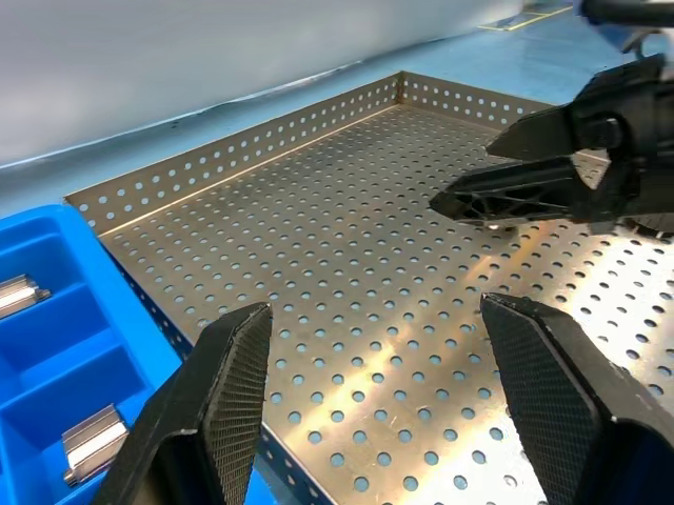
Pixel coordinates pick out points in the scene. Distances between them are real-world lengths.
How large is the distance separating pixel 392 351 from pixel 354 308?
0.133ft

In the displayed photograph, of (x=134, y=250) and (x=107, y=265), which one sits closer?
(x=107, y=265)

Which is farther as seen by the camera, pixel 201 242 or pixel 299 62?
pixel 299 62

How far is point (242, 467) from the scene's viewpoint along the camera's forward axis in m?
0.077

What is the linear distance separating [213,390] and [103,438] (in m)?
0.131

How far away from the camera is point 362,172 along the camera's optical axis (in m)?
0.408

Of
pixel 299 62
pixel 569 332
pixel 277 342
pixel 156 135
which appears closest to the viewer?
pixel 569 332

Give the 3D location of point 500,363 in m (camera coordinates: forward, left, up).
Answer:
(0.098, -0.039, -0.026)

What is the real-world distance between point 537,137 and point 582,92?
0.119ft

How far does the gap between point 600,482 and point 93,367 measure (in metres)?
0.199

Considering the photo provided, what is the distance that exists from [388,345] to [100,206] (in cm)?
26.0

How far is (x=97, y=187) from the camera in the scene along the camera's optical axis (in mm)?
333

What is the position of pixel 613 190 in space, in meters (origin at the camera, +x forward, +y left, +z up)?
(0.203, -0.136, 0.032)

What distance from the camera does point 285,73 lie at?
59.2cm

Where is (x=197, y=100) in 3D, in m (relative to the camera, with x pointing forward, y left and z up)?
(0.521, 0.177, 0.196)

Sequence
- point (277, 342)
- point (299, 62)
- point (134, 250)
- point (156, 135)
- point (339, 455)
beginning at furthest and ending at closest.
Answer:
point (299, 62), point (156, 135), point (134, 250), point (277, 342), point (339, 455)

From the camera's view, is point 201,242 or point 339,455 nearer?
point 339,455

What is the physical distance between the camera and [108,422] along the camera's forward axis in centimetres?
16.8

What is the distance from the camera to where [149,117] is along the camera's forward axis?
491 mm

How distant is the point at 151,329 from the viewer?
0.582 feet

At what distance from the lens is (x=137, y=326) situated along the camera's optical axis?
0.583 feet

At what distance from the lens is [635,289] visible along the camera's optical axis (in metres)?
0.271

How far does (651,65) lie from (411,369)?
0.184m
